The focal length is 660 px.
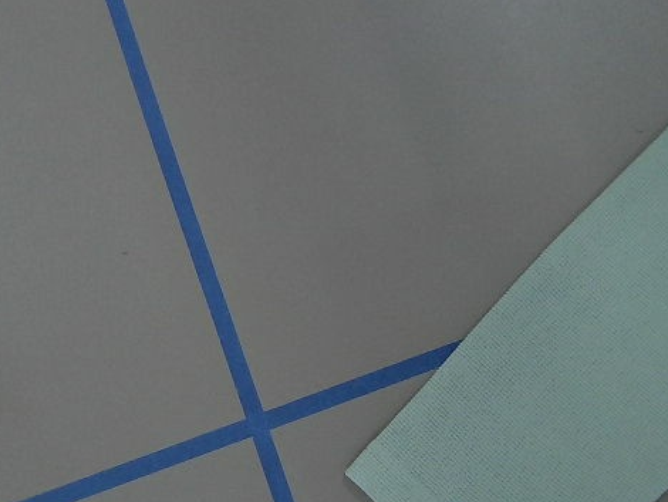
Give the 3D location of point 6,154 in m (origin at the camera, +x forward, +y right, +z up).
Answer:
(0.368, -0.185, 0.055)

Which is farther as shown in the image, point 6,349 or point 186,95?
point 186,95

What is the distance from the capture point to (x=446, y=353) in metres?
0.357

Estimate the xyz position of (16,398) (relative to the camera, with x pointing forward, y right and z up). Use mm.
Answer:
(345, -170, -79)

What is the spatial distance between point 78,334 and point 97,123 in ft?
0.393

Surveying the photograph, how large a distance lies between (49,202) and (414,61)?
22.1 cm

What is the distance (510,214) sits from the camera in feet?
1.215

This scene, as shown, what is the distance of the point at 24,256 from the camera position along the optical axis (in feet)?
1.175

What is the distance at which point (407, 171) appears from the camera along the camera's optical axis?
1.223 ft

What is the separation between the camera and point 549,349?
0.357 meters

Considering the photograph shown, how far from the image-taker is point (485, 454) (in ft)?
1.138

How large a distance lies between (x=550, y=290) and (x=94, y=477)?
0.862 ft

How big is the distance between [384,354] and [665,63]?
23.2 centimetres

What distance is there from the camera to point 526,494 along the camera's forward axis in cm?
34.4

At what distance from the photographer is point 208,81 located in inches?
14.91

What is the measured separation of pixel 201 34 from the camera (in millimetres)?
384

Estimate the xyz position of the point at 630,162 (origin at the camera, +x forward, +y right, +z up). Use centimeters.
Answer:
(37.8, 16.5, 4.9)

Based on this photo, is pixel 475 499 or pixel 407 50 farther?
pixel 407 50

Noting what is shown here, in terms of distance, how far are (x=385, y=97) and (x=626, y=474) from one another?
9.45 inches

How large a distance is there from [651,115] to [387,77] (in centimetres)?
15.1
